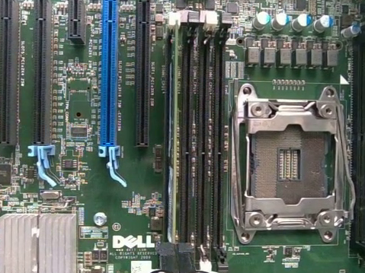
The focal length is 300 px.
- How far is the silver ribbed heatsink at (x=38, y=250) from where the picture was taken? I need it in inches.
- 6.9 in
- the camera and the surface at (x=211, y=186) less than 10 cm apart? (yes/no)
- No
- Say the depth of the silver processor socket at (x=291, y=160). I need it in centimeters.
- 20.3 cm
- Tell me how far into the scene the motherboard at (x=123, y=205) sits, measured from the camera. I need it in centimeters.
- 19.0 cm
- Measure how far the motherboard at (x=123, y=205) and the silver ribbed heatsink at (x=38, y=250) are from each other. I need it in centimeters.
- 5.8 cm
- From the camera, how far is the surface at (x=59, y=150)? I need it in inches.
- 7.3 in
